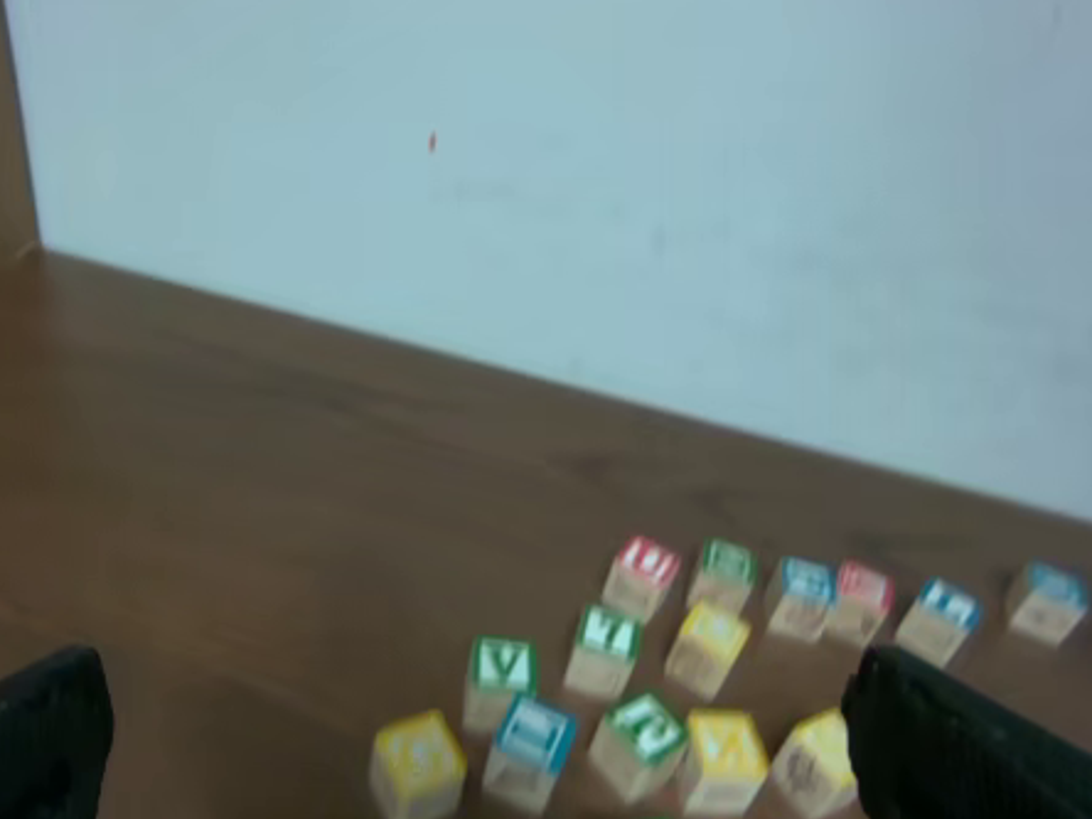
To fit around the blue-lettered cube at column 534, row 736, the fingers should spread 0.03 m.
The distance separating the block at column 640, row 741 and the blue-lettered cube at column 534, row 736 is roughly 0.05 m.
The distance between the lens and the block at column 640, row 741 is 0.35 m.
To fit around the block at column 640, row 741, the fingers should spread 0.04 m.
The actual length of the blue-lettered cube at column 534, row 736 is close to 0.04 m.
